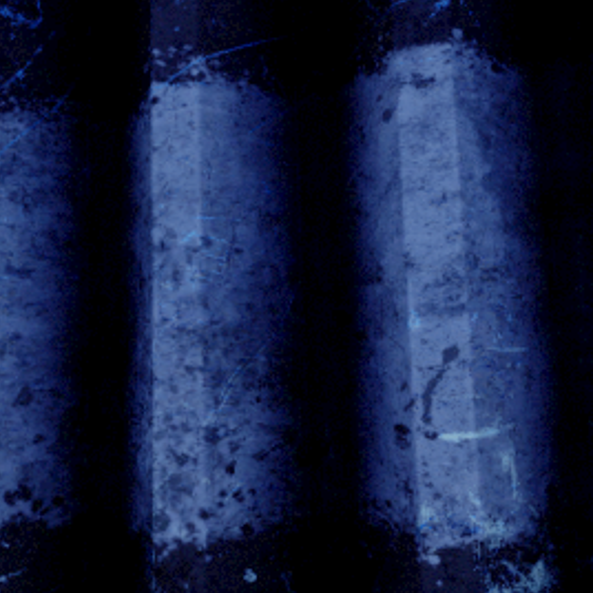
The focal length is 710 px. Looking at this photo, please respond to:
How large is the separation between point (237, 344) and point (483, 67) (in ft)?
2.31

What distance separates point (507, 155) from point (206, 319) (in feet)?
2.13

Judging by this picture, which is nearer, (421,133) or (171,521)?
(421,133)

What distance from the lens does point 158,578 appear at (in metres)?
1.35

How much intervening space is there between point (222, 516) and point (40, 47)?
1.11 meters

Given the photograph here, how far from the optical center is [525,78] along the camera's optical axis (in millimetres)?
1332

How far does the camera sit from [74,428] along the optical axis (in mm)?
1578

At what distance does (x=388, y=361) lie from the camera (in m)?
1.30

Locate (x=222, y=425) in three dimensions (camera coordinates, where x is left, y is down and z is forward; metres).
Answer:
(0.14, 0.24, 1.36)

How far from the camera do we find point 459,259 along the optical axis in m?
1.23

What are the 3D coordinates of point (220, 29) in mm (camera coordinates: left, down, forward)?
(153, -549, 1448)

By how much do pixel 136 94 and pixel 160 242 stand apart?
37 cm

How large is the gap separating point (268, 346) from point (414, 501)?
412 millimetres

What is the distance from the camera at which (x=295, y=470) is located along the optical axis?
1414 mm

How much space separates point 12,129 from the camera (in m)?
1.59

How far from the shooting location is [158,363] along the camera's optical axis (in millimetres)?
1388

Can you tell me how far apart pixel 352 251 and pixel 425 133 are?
0.91ft

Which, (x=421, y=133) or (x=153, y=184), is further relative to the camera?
(x=153, y=184)

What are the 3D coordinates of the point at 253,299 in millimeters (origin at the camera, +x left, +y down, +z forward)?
(82, 4, 1416)

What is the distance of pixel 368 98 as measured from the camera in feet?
4.48

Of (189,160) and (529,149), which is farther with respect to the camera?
(189,160)
